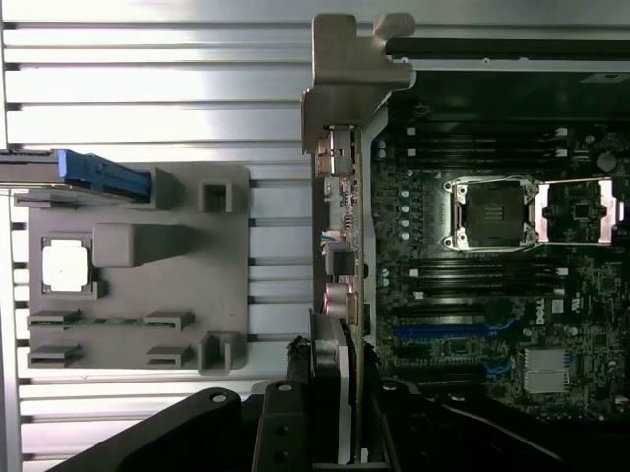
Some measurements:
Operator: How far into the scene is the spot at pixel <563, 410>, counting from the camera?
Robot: Approx. 39.4 cm
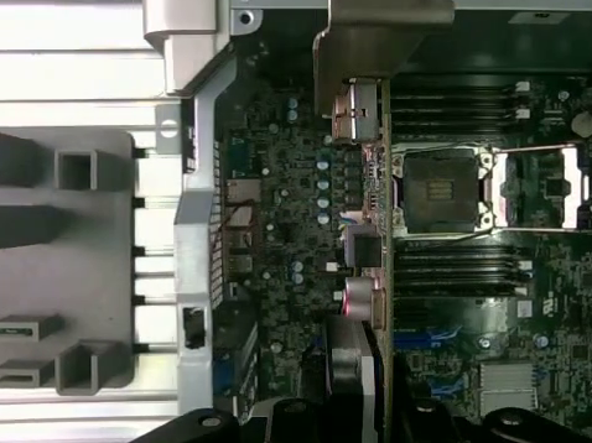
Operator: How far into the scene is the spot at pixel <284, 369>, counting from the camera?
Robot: Approx. 38.3 cm
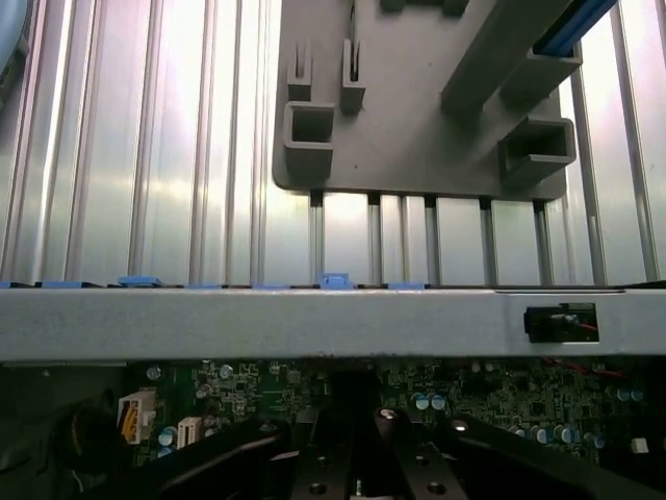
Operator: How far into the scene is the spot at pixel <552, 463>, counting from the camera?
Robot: Approx. 8.2 cm
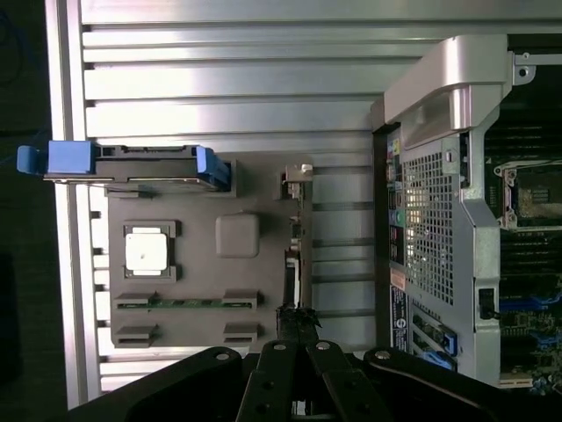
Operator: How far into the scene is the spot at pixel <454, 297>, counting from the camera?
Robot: Approx. 24.0 cm
